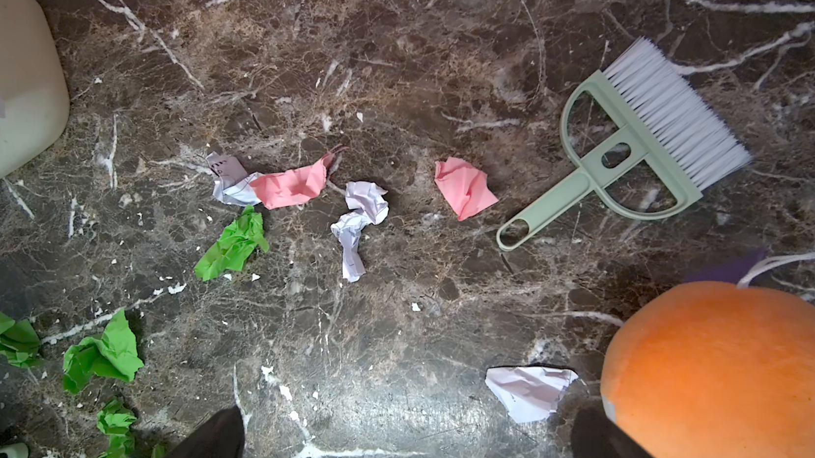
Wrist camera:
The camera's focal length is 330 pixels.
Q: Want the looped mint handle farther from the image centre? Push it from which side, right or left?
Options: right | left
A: left
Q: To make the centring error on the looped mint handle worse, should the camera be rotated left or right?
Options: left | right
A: left
